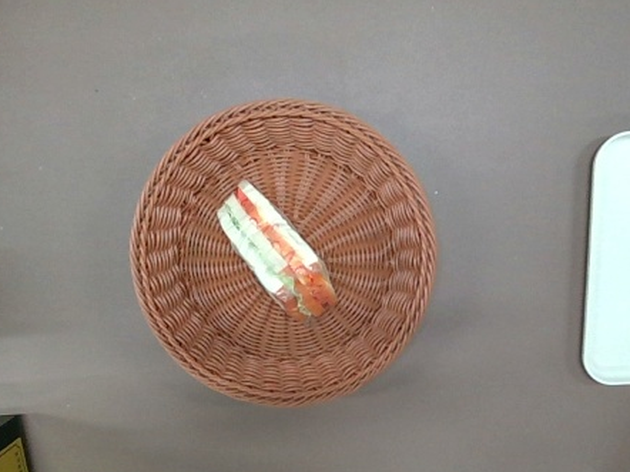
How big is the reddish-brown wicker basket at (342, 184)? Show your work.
Real size ≈ 29.1 cm
Opposite edges: (283, 100), (283, 404)
Apparent size = 404 - 100 = 304 px
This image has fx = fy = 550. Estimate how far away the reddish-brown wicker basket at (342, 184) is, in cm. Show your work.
Depth = focal length · real size / apparent size = 550 · 29.1 / 304 = 52.6 cm
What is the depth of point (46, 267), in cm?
58.8
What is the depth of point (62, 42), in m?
0.545
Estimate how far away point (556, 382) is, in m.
0.609
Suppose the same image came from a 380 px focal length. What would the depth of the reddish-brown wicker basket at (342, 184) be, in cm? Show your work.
Depth = focal length · real size / apparent size = 380 · 29.1 / 304 = 36.4 cm
